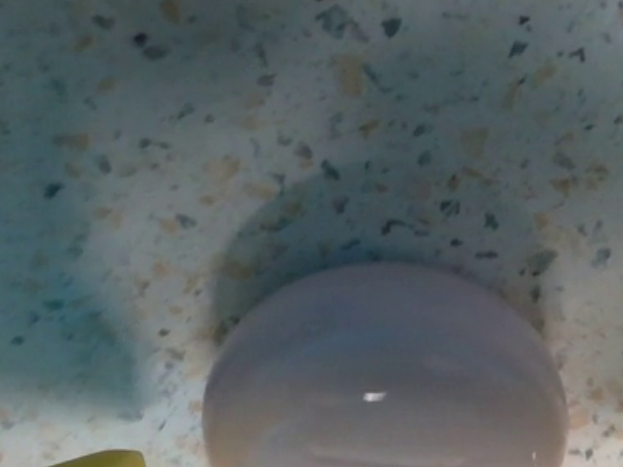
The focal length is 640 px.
**Am I right that the spot at pixel (158, 420) is closer to the camera than the spot at pixel (120, 202), or not?**
No

**the depth at the pale pink pebble-like charging case at (386, 435)?**
It's roughly 8.0 cm from the lens.

**the depth at the spot at pixel (597, 238)?**
Looks like 8.1 cm.

